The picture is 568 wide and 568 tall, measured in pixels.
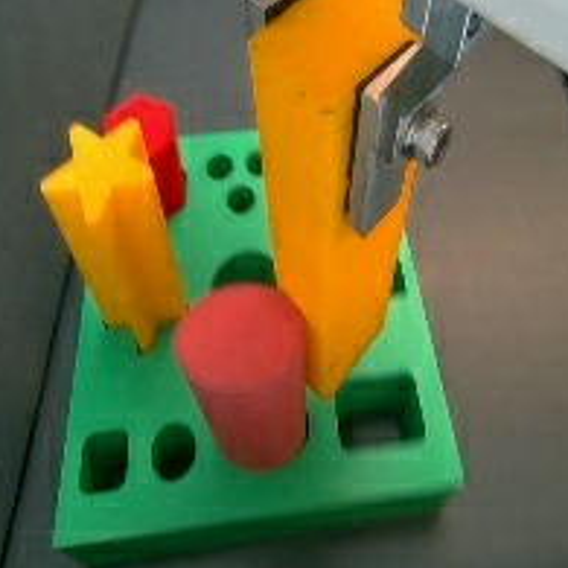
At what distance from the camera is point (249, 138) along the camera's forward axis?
37.8 cm

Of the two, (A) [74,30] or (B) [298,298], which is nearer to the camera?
(B) [298,298]

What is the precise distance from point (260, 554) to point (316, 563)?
0.115 ft

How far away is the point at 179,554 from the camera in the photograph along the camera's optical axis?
29.1 centimetres

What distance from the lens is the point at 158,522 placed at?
0.256m

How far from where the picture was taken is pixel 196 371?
187 millimetres

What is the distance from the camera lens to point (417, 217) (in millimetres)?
407

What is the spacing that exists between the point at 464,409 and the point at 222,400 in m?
0.214

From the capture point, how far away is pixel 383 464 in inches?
10.57

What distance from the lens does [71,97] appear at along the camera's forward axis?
0.425 meters

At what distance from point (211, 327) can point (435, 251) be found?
25.8 centimetres

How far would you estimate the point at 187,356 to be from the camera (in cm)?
18.9

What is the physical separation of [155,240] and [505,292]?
283 millimetres

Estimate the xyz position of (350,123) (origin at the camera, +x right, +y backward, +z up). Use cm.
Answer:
(1.8, -12.2, 3.3)

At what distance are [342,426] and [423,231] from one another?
0.158 m

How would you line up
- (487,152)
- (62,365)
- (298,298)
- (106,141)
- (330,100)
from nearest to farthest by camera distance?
(330,100)
(298,298)
(106,141)
(62,365)
(487,152)

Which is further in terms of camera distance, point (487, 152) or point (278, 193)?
point (487, 152)

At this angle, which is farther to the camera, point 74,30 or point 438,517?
point 74,30

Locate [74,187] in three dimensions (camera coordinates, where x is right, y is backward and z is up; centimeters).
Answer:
(-10.2, -22.2, 3.5)

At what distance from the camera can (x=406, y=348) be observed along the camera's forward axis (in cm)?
29.9

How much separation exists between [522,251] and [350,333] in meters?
0.255

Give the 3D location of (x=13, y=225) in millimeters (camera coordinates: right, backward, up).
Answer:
(-207, -351, 34)

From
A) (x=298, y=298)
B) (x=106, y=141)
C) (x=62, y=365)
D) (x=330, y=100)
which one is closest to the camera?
(x=330, y=100)
